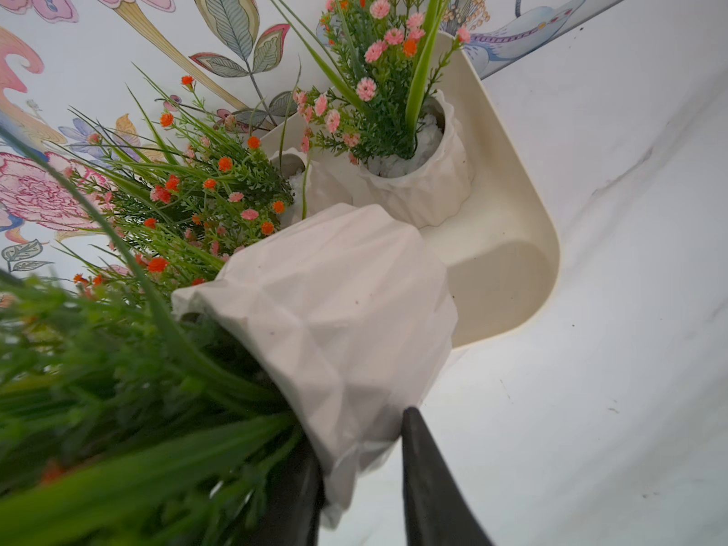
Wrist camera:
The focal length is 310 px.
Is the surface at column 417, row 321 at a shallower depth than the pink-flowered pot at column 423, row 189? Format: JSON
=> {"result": true}
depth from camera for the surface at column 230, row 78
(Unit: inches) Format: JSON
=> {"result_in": 10.7}
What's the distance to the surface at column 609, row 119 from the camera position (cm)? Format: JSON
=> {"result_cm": 24.7}
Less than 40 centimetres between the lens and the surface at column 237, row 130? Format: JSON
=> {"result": true}
